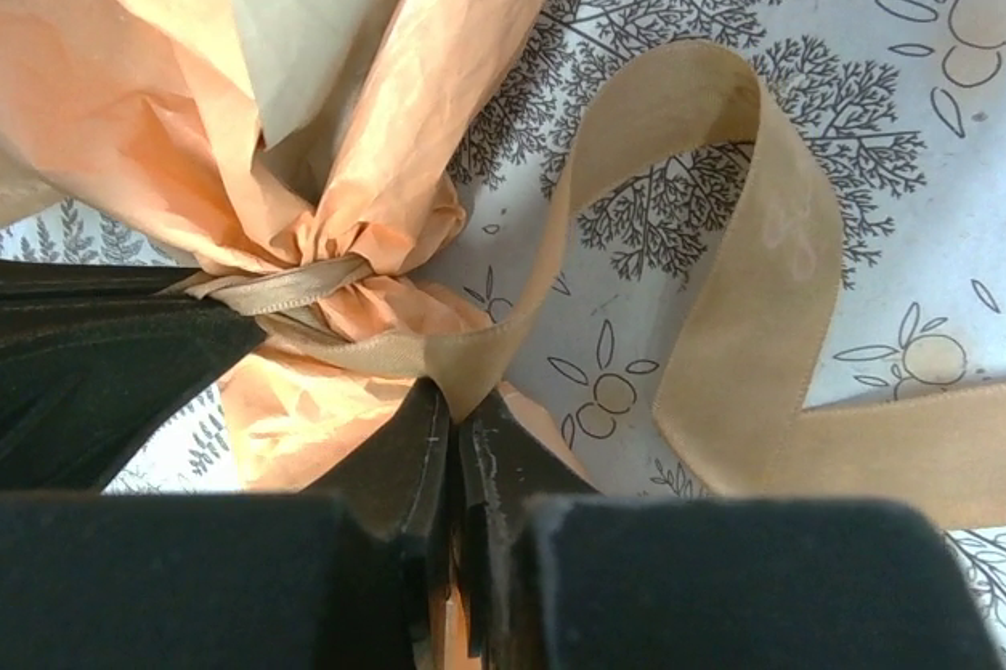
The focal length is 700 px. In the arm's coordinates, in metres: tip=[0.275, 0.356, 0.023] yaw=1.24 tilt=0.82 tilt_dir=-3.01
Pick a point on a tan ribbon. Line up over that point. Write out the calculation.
Tan ribbon: at (1001, 454)
Where the gripper would land: (491, 359)
Error right in the picture ≈ 0.101 m
Error up in the picture ≈ -0.007 m
Picture right, in the arm's axes = (cos(yaw), sin(yaw)) = (cos(1.24), sin(1.24)) = (0.325, 0.946)
Picture up, in the arm's axes = (-sin(yaw), cos(yaw)) = (-0.946, 0.325)
Move = error right × picture right + error up × picture up = 0.101 × (0.325, 0.946) + (-0.007) × (-0.946, 0.325) = (0.039, 0.093) m
New position = tip + move = (0.275, 0.356) + (0.039, 0.093) = (0.314, 0.449) m
Distance to move = √(0.039² + 0.093²) = 0.101 m
Lined up to begin with (within 0.02 m)? 0.101 ≥ 0.02, so no
